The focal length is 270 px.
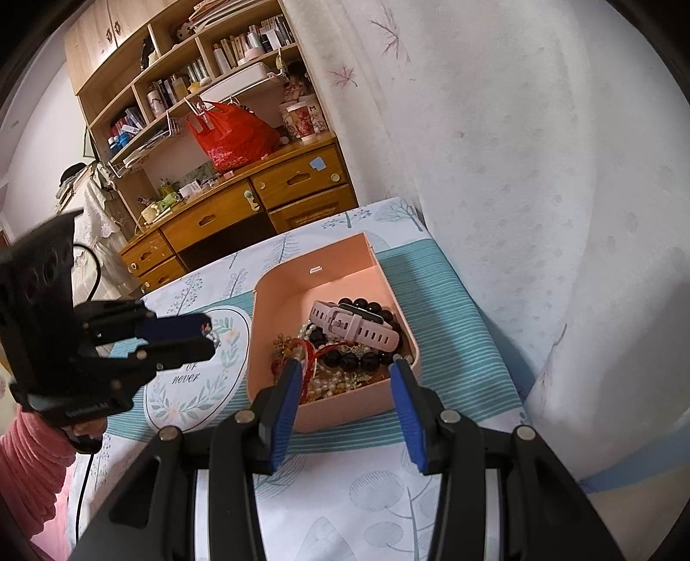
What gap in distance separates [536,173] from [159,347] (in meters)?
0.260

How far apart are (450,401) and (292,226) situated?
0.952m

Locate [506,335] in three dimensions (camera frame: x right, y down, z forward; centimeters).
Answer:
(16.5, 3.9, 23.4)

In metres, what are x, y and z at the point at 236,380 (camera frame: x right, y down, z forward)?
(-0.115, 0.088, 0.251)

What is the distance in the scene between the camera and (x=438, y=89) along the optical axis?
0.123m

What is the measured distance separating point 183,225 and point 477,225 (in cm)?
113.4

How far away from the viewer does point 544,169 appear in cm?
11.5

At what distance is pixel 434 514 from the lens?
0.118m

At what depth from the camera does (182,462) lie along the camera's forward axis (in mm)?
56

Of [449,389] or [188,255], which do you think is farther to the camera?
[188,255]

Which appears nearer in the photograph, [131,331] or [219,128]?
[131,331]

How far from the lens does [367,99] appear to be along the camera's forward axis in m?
0.453

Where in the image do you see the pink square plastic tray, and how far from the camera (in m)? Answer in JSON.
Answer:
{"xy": [276, 297], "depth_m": 0.299}

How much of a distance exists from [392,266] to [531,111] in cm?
22.9

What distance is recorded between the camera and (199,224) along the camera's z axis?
3.128 feet

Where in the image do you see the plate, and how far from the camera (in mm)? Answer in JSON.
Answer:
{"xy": [202, 375], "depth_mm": 272}

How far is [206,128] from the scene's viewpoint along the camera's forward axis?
0.898 meters

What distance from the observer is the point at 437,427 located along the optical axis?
7.4 centimetres

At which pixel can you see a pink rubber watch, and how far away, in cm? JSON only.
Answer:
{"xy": [356, 325], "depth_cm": 17.9}

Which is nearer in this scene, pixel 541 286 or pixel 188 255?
pixel 541 286
